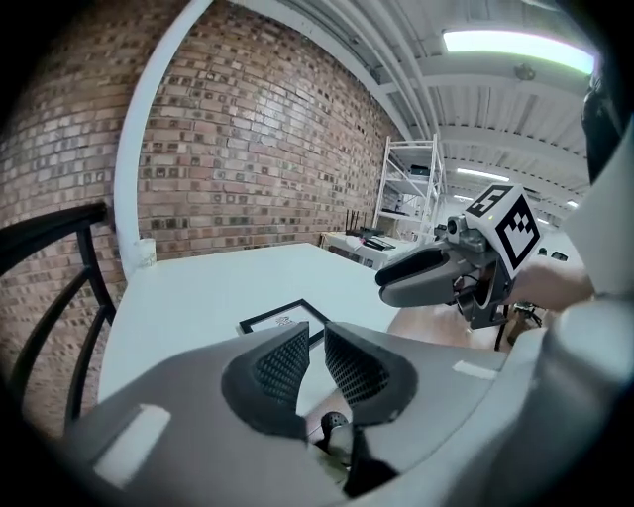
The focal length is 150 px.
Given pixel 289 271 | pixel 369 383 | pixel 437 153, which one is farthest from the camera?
pixel 437 153

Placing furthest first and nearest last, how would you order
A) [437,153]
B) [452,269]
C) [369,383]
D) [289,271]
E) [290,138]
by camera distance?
[437,153] → [290,138] → [289,271] → [452,269] → [369,383]

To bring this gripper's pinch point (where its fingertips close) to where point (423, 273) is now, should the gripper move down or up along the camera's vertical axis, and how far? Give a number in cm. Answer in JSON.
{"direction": "up", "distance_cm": 3.1}

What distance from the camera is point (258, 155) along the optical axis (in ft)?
2.453

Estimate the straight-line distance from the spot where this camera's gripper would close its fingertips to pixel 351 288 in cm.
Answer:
35.9

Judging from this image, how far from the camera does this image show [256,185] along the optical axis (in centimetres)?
80.2

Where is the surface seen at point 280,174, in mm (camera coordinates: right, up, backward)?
(-241, 496, -885)

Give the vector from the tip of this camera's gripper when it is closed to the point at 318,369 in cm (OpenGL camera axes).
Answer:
(-0.8, -12.5, -8.2)

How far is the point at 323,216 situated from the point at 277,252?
27.87 inches

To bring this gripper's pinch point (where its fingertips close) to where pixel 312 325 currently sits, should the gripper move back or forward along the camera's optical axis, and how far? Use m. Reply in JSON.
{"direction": "forward", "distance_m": 0.165}

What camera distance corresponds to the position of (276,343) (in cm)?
7.7

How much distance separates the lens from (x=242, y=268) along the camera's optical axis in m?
0.464

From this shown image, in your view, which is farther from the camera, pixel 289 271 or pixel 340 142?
pixel 340 142

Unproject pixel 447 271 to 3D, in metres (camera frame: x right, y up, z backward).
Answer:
(0.122, -0.019, -0.116)

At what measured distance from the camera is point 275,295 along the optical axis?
1.187ft

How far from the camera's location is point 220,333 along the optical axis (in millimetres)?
218

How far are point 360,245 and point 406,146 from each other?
1.586m

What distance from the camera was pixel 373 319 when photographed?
323 millimetres

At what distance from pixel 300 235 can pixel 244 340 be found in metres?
1.101

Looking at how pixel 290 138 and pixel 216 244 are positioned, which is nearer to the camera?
pixel 216 244

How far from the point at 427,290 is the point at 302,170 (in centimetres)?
108.2

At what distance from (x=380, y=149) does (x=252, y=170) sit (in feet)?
5.463

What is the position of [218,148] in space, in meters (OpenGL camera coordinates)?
(-0.510, 0.531, -0.589)

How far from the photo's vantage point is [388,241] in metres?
1.378

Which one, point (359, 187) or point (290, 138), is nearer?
point (290, 138)

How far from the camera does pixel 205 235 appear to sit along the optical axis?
2.264ft
